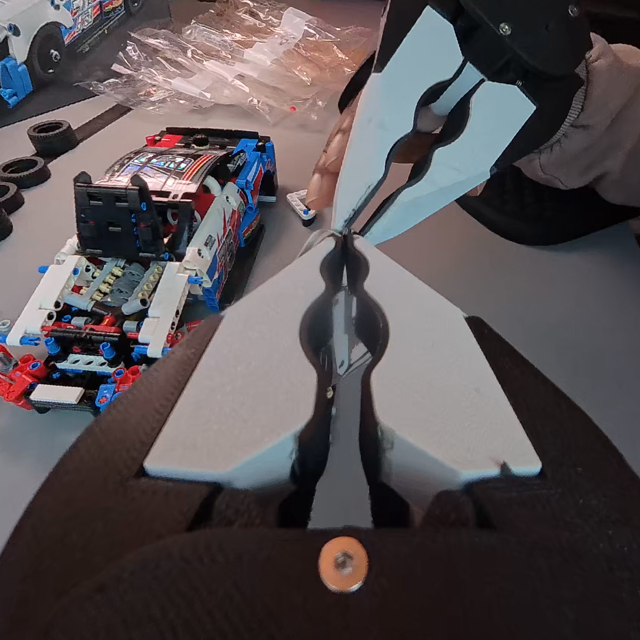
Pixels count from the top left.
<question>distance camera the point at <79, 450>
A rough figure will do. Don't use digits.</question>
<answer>Seven centimetres</answer>
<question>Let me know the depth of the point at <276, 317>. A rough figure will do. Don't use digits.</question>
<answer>Ten centimetres</answer>
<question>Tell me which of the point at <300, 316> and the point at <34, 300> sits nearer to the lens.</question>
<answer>The point at <300, 316></answer>
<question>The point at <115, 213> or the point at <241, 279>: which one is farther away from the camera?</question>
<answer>The point at <241, 279></answer>
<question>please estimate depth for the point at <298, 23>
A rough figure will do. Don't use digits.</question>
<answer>Fifty-eight centimetres</answer>
